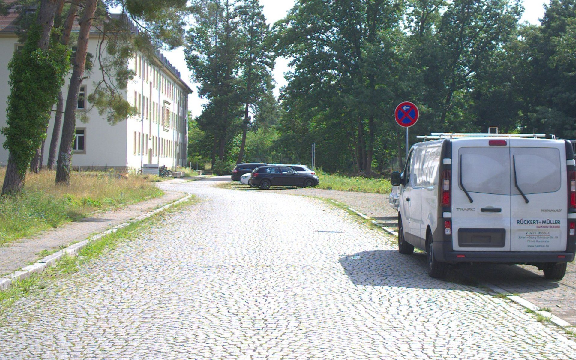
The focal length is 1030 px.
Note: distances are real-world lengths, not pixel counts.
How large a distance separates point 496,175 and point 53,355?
725 cm

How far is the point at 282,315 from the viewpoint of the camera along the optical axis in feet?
32.0

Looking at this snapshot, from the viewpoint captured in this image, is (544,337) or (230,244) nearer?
(544,337)

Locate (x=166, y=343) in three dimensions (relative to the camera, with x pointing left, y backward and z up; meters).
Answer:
(0.97, -8.33, -1.34)

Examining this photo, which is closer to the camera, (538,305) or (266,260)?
(538,305)

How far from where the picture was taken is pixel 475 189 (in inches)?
526

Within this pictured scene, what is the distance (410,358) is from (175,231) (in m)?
13.7

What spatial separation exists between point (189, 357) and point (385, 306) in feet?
11.4

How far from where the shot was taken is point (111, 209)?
92.5 feet

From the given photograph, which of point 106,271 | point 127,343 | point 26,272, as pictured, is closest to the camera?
point 127,343

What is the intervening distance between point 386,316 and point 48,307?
341cm

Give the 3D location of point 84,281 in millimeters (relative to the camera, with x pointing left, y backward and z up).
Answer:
(2471, -12595, -1283)

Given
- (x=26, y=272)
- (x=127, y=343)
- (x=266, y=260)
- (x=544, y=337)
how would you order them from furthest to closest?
(x=266, y=260) > (x=26, y=272) > (x=544, y=337) > (x=127, y=343)

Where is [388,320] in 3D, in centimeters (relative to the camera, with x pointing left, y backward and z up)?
(-96, -963, -134)

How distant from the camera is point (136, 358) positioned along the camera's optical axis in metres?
7.61

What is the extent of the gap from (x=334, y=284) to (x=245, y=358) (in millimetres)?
4729

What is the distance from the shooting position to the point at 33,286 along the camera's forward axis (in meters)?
12.4

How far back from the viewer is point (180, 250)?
55.5 feet

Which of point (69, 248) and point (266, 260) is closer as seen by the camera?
point (266, 260)

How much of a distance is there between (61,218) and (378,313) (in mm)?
13320

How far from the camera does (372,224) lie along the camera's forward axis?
25000 millimetres

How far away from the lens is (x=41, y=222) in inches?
775

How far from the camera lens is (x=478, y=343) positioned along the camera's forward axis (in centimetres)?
863
